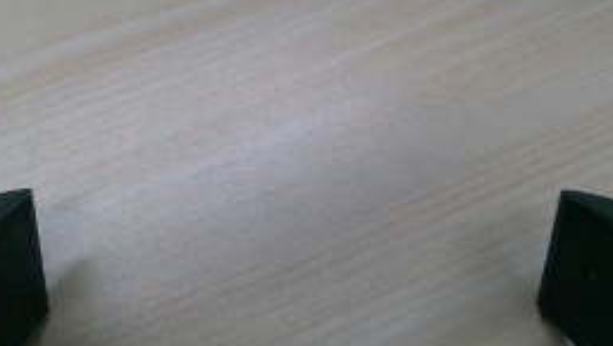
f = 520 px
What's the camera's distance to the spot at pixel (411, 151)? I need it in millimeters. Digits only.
162
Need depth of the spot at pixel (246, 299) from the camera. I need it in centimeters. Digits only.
13.5
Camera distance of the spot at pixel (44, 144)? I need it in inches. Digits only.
5.9
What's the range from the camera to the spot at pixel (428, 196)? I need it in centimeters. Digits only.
15.5
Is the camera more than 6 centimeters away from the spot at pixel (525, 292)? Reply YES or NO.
YES
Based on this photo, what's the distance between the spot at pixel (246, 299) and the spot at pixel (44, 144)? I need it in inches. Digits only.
3.1
